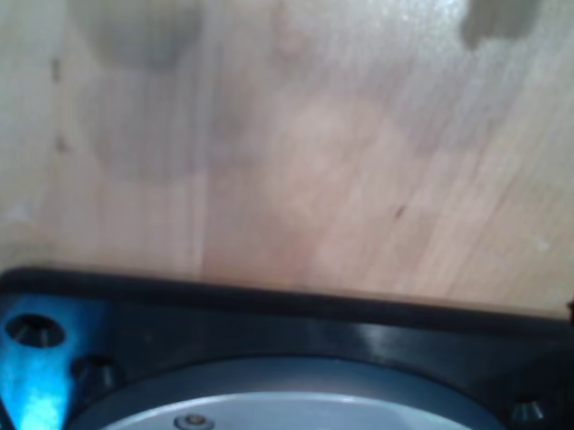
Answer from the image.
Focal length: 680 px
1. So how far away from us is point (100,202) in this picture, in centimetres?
About 11.9 cm.
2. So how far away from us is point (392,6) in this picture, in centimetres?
Roughly 9.4 cm.
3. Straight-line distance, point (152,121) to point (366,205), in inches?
It comes to 1.6 in.
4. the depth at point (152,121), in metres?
About 0.107 m from the camera.
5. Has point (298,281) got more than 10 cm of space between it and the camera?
yes
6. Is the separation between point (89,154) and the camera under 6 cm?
no
